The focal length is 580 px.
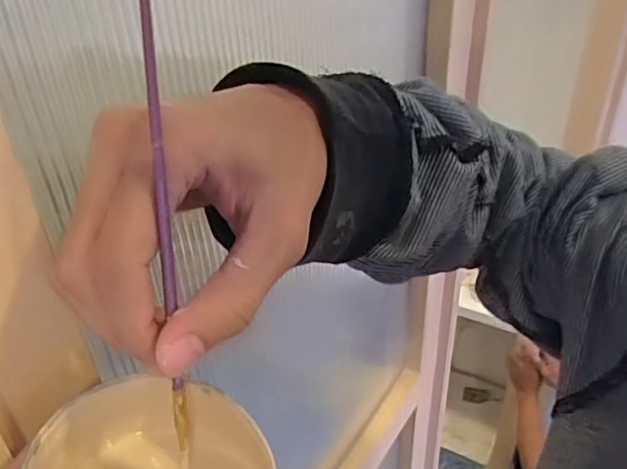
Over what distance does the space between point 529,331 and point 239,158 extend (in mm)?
302

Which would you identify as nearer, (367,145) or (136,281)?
(136,281)

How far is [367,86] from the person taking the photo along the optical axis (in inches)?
10.92

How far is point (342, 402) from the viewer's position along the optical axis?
30.42 inches

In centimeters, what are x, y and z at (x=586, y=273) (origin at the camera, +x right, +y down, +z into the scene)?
(15.1, 2.4, 35.3)

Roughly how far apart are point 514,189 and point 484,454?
2.508m

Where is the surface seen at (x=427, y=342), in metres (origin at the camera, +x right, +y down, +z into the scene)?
(0.146, 0.144, 0.790)

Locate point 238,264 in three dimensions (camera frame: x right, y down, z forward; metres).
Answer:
(-0.025, 0.010, 0.187)

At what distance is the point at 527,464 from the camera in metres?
1.854

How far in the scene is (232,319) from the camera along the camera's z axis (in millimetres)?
180

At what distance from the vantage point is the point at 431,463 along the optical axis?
898mm

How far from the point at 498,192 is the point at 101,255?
27.1 cm

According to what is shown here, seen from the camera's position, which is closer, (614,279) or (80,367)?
(80,367)

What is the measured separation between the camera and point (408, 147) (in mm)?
281

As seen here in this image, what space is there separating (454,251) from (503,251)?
5.0 centimetres

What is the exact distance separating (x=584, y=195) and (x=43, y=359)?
308mm

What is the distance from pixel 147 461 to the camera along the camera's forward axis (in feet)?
0.715

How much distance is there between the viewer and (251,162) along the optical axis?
19.2 centimetres

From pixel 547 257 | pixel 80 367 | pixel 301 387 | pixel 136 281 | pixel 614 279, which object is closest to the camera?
pixel 136 281

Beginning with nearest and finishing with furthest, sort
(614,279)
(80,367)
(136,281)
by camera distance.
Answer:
(136,281) < (80,367) < (614,279)

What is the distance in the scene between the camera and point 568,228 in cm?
36.8

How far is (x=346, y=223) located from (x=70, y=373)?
13.7cm
